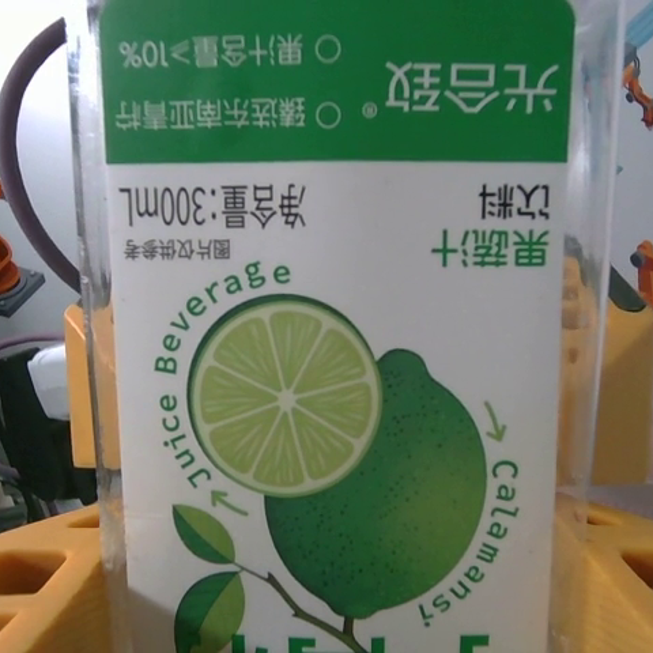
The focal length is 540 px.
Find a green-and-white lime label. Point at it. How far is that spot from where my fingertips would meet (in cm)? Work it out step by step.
Where the fingertips would meet: at (343, 520), depth ≈ 9.4 cm
Green-and-white lime label: at (336, 173), depth ≈ 6.0 cm
Forward = object depth - fingertip depth = 6.0 - 9.4 = -3.4 cm
Right of the fingertips ≈ -0.1 cm
Down from the fingertips ≈ -5.1 cm
Straight-line distance = √(forward² + right² + down²) = √((-3.4)² + (-0.1)² + (-5.1)²) = 6.1 cm
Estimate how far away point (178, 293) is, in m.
0.062
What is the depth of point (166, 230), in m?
0.061
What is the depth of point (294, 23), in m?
0.057
